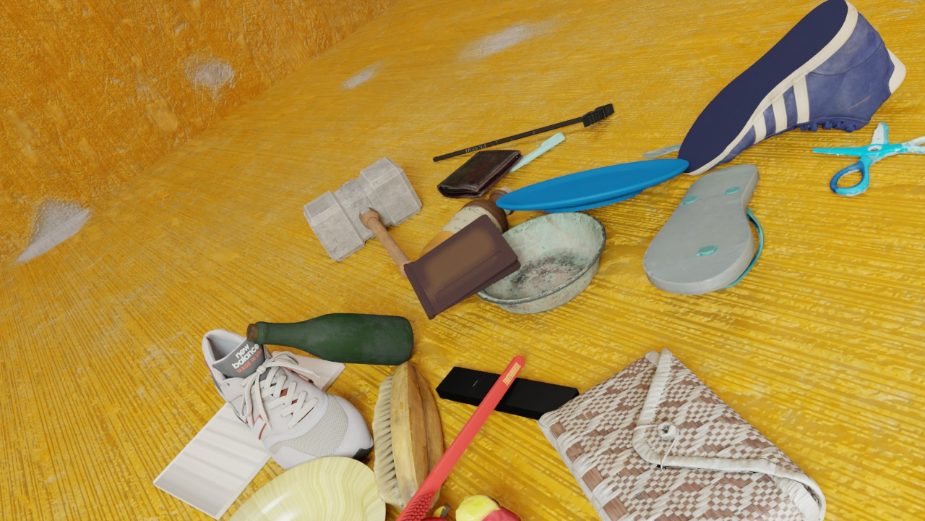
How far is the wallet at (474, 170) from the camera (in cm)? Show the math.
Opposite edges: (451, 198), (511, 149)
Actual size across the view ≈ 11.7 cm
Size in pixels = √((511 − 451)² + (198 − 149)²) = 77 px
Focal length ≈ 660 px
Distance from the camera = focal length × actual size / size in pixels = 660 × 11.7 / 77 = 100.3 cm
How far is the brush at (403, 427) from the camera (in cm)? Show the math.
Opposite edges: (399, 364), (406, 504)
Actual size across the view ≈ 12.7 cm
Size in pixels = √((406 − 399)² + (504 − 364)²) = 140 px
Distance from the camera = focal length × actual size / size in pixels = 660 × 12.7 / 140 = 59.9 cm
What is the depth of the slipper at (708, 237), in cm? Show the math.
Opposite edges: (704, 174), (704, 294)
Actual size across the view ≈ 11.8 cm
Size in pixels = 294 − 174 = 120 px
Distance from the camera = focal length × actual size / size in pixels = 660 × 11.8 / 120 = 64.9 cm
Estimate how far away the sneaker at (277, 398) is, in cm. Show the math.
Opposite edges: (211, 330), (337, 456)
Actual size across the view ≈ 18.4 cm
Size in pixels = √((337 − 211)² + (456 − 330)²) = 178 px
Distance from the camera = focal length × actual size / size in pixels = 660 × 18.4 / 178 = 68.2 cm
